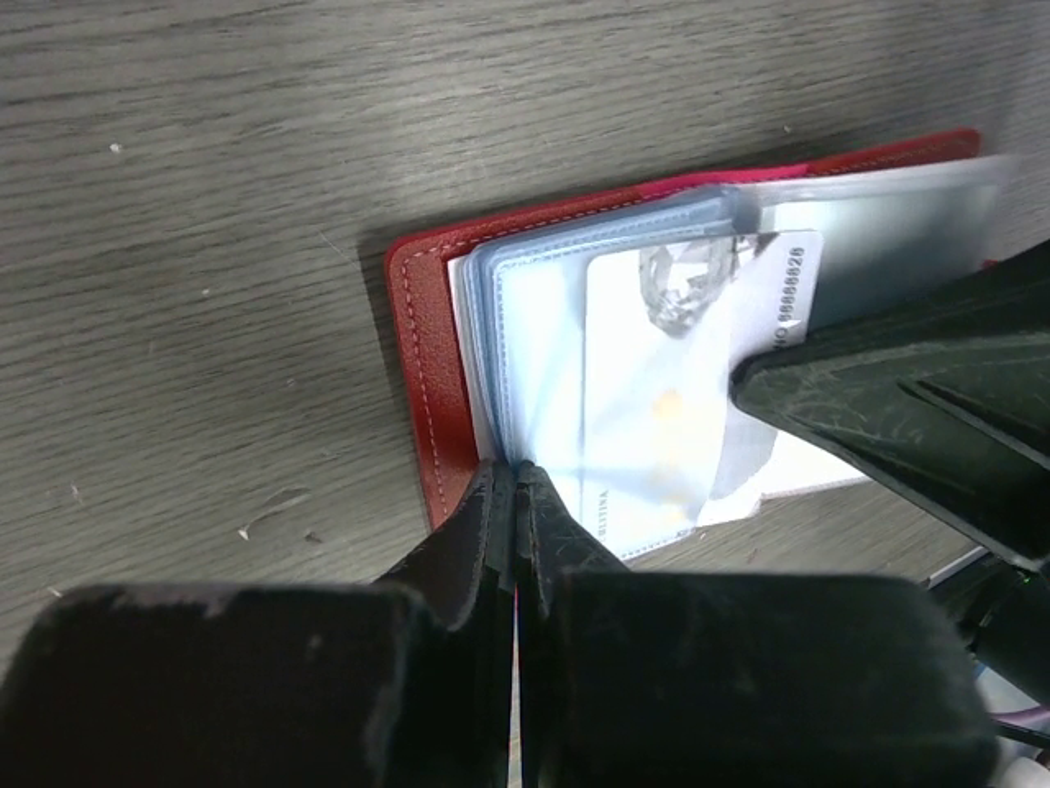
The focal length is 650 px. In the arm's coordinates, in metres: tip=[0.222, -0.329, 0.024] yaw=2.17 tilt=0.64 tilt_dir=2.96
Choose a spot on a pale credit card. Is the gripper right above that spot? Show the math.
Pale credit card: pixel (680, 312)
Spot straight below the gripper: (489, 452)
Offset right in the image ≈ 0.038 m
Offset up in the image ≈ 0.036 m
Image right, in the arm's axes = (cos(yaw), sin(yaw)) = (cos(2.17), sin(2.17)) = (-0.564, 0.826)
Image up, in the arm's axes = (-sin(yaw), cos(yaw)) = (-0.826, -0.564)
Move = offset right × image right + offset up × image up = 0.038 × (-0.564, 0.826) + 0.036 × (-0.826, -0.564) = (-0.051, 0.011) m
Target = tip + move = (0.222, -0.329) + (-0.051, 0.011) = (0.171, -0.318) m
Length of the move = √((-0.051)² + 0.011²) = 0.052 m
Lined up (within 0.02 m)? 0.052 ≥ 0.02, so no
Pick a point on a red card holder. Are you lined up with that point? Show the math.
Red card holder: pixel (417, 258)
Spot straight below the gripper: (489, 452)
Offset right in the image ≈ -0.017 m
Offset up in the image ≈ 0.050 m
Image right, in the arm's axes = (cos(yaw), sin(yaw)) = (cos(2.17), sin(2.17)) = (-0.564, 0.826)
Image up, in the arm's axes = (-sin(yaw), cos(yaw)) = (-0.826, -0.564)
Move = offset right × image right + offset up × image up = -0.017 × (-0.564, 0.826) + 0.050 × (-0.826, -0.564) = (-0.032, -0.042) m
Target = tip + move = (0.222, -0.329) + (-0.032, -0.042) = (0.190, -0.371) m
Length of the move = √((-0.032)² + (-0.042)²) = 0.053 m
Lined up (within 0.02 m)? 0.053 ≥ 0.02, so no
